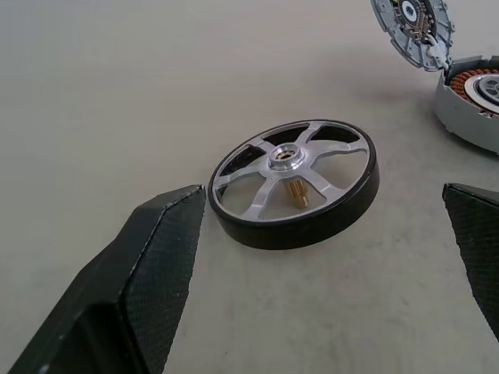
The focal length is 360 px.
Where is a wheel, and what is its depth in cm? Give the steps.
Pixel: (282, 154)
Endpoints: (215, 211), (376, 158)
Size in the image = sqrt((376 - 215)^2 + (211 - 158)^2) = 169 px
Real size ≈ 6.5 cm
Distance = focal length * real size / size in the image = 360 * 6.5 / 169 = 13.8 cm
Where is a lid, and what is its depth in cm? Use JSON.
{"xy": [411, 11], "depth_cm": 20.2}
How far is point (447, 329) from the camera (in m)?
0.118
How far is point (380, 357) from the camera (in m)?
0.113
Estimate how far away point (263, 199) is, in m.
0.134
